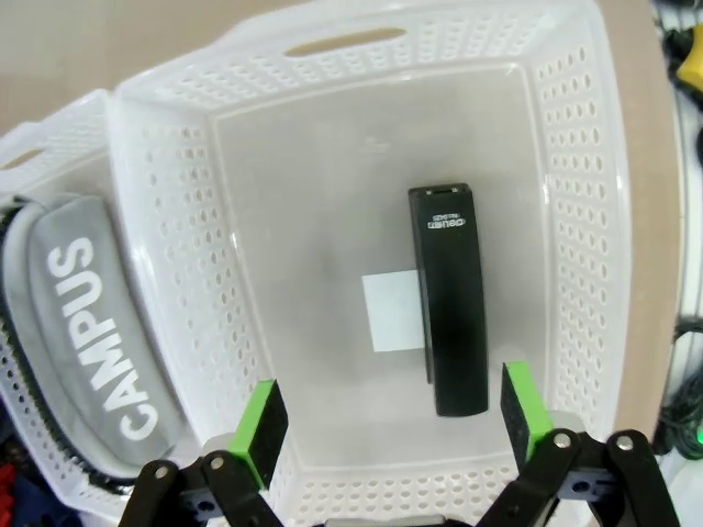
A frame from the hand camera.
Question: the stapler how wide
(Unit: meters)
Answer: ~0.030 m

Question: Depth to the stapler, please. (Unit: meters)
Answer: ~0.180 m

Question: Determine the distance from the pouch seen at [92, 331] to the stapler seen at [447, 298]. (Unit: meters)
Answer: ~0.219 m

